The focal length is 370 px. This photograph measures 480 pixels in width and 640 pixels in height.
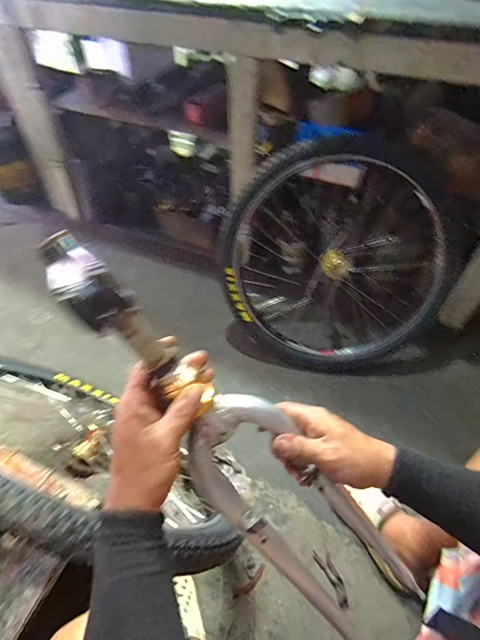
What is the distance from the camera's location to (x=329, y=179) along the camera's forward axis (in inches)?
41.91

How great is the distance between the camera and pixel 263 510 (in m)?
0.92

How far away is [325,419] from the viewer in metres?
0.43

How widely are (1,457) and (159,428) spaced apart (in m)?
0.30

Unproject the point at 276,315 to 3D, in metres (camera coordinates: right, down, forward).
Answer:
(0.113, -0.013, 1.158)

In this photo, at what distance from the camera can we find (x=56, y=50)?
6.230 feet

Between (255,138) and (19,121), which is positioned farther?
(19,121)

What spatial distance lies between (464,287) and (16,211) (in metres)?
1.79

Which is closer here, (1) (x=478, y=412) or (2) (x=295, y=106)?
(2) (x=295, y=106)

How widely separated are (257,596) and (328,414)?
611 mm

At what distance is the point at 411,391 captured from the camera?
116.9 cm

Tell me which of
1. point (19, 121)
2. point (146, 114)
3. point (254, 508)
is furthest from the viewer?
point (146, 114)

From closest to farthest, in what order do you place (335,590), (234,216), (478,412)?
(335,590) → (234,216) → (478,412)

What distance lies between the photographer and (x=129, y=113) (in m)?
1.55

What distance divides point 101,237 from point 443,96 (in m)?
1.31

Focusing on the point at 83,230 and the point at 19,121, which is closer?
the point at 19,121

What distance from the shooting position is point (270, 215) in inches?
41.36

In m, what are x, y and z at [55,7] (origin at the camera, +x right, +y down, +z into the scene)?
(-0.501, -0.847, 1.013)

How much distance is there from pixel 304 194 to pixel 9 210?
1.35 m

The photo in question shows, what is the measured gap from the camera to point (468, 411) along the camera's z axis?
115.8cm

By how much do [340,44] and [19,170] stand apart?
1.39m

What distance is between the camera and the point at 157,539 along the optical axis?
0.35 m

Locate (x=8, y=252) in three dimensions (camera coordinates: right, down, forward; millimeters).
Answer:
(-1053, -305, 1700)
